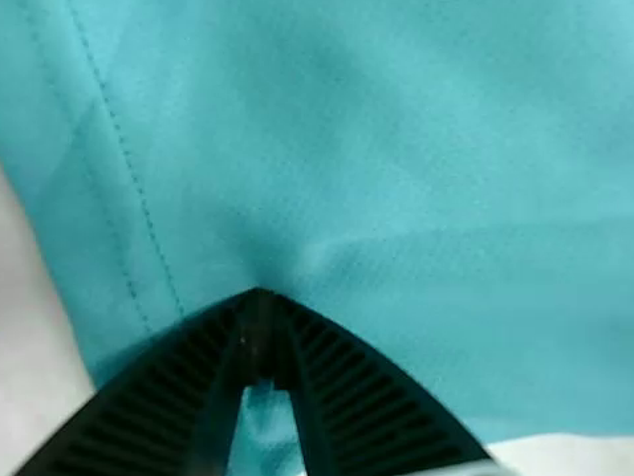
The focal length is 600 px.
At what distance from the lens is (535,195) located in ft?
0.38

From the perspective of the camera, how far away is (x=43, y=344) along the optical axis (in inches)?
4.54

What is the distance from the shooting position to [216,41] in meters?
0.10

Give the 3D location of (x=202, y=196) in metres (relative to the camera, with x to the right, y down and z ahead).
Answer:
(-0.021, -0.008, 0.109)

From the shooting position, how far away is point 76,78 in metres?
0.10

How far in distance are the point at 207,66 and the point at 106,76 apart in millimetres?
17

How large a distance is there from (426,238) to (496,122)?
0.99 inches

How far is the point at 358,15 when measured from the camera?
3.94 inches

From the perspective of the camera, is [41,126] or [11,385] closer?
[41,126]

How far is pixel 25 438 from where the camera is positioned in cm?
12.5

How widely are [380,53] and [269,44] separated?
0.02 meters

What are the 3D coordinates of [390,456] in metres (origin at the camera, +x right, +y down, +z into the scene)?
(0.010, 0.029, 0.081)

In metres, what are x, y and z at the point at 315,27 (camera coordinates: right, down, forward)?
(0.000, -0.036, 0.101)

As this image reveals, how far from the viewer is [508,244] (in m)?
0.12

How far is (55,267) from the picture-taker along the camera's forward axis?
10.6cm

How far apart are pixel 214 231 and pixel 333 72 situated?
0.120 ft

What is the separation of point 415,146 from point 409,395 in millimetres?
45

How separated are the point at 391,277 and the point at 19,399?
0.258ft

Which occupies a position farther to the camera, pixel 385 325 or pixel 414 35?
pixel 385 325

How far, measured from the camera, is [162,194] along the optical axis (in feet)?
0.35

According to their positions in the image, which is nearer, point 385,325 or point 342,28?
point 342,28
